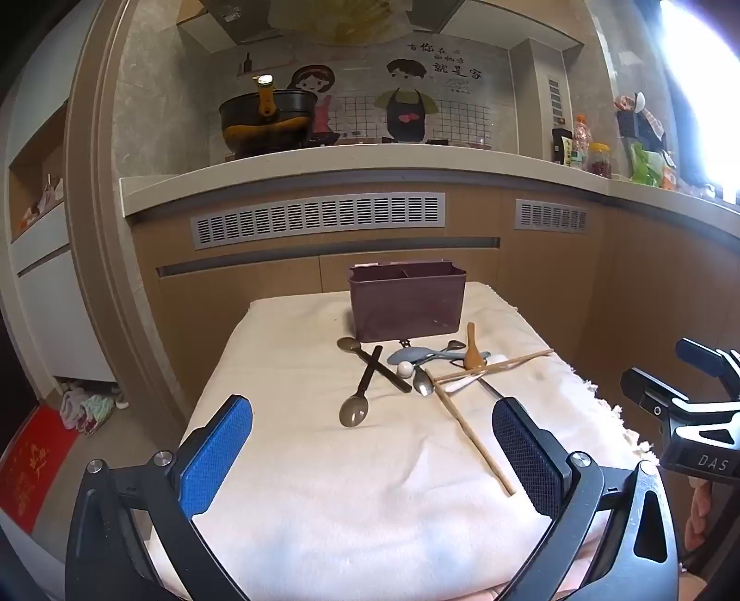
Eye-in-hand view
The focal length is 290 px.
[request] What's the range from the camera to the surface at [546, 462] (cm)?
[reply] 6.5 centimetres
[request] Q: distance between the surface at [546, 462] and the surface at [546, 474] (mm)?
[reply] 4 millimetres
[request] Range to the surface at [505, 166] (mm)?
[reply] 539 millimetres
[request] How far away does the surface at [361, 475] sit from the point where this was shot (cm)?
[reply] 23.9 centimetres
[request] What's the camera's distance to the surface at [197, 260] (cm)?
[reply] 58.9 centimetres
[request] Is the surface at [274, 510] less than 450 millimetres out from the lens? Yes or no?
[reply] yes
